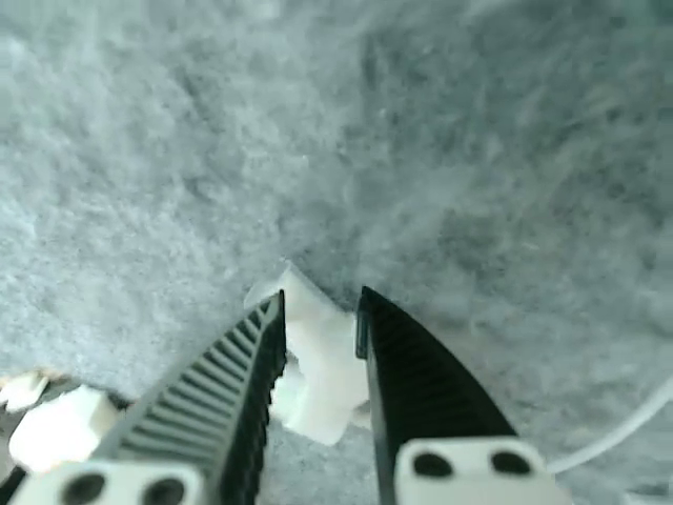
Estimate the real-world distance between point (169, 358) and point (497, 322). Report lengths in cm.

That's roughly 11.4 centimetres.

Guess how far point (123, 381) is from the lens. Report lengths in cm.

The depth is 18.6 centimetres.

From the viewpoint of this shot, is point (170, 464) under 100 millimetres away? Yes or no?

Yes.

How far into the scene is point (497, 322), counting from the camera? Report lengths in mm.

Looks like 129 millimetres.

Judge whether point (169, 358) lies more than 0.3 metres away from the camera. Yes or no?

No.

